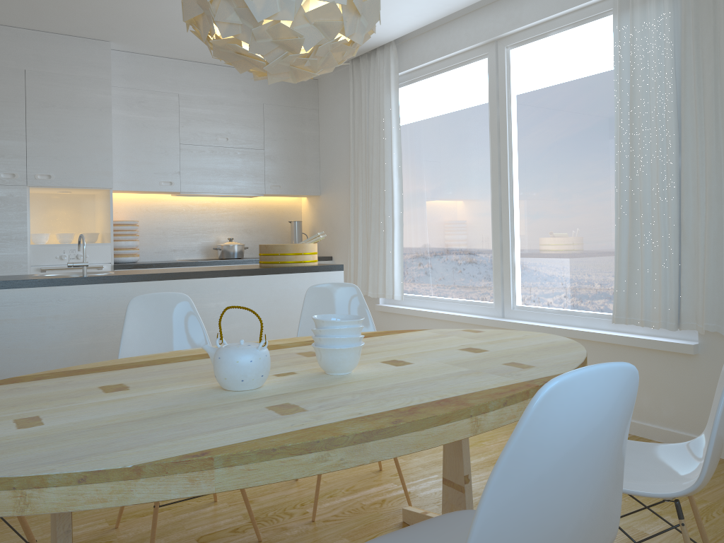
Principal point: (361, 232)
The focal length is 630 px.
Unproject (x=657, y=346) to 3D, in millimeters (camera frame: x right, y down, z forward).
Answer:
(1545, 601, 3274)

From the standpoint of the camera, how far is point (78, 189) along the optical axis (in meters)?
4.88

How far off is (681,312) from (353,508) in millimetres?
1865

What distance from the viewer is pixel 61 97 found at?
4708mm

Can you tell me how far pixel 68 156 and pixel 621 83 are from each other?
152 inches

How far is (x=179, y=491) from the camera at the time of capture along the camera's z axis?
109cm

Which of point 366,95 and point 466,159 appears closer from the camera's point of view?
point 466,159

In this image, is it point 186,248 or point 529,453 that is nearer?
point 529,453

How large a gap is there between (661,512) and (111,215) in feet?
13.7

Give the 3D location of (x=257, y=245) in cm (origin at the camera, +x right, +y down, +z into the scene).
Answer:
(-104, 14, 622)

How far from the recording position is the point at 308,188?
612 cm

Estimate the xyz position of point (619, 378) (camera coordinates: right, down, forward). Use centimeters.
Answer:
(42, 24, 101)

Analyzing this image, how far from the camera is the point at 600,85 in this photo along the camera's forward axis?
369 centimetres

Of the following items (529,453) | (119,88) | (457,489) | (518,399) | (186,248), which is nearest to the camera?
(529,453)

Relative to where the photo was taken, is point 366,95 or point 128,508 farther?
point 366,95

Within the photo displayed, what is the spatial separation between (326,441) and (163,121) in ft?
15.3

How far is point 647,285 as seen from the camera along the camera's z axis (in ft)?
10.6

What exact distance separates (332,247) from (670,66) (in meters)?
3.55

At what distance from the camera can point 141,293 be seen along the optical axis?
10.7ft

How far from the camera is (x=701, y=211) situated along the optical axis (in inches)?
120

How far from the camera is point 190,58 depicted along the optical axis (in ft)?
17.7

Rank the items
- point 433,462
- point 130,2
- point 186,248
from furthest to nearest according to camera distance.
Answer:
point 186,248
point 130,2
point 433,462

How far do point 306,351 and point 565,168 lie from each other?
2436 mm
